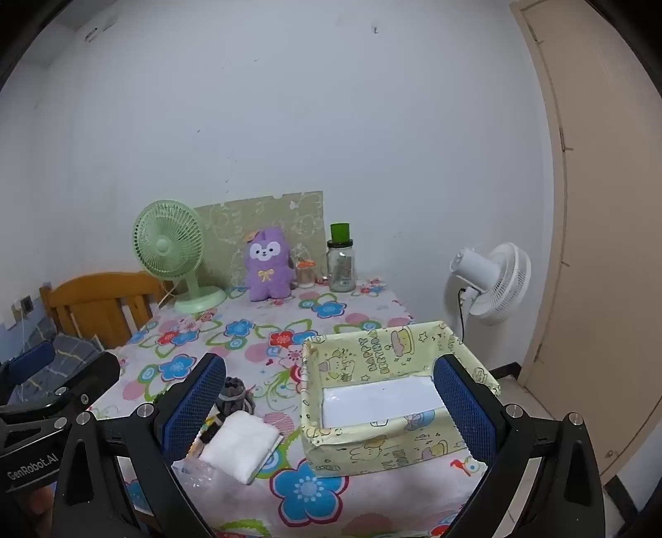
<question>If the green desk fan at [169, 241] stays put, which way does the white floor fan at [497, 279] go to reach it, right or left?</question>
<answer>Left.</answer>
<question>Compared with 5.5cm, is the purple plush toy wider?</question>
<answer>Yes.</answer>
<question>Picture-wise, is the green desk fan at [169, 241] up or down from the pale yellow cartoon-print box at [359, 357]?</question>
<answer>Up.</answer>
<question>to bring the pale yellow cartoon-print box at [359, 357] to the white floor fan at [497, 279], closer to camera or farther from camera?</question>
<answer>Farther.</answer>
